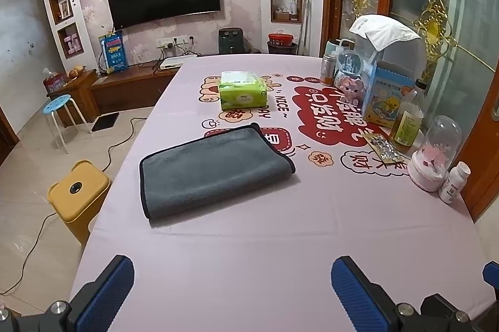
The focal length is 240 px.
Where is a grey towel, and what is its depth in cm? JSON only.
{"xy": [212, 173], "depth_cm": 46.7}
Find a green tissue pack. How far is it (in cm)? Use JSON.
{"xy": [243, 92], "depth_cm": 61.1}
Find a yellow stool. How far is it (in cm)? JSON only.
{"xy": [78, 196], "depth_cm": 88.5}
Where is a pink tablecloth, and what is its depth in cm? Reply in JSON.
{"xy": [270, 257], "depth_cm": 36.1}
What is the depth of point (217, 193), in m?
0.430
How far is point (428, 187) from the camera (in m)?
0.406
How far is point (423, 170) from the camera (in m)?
0.401
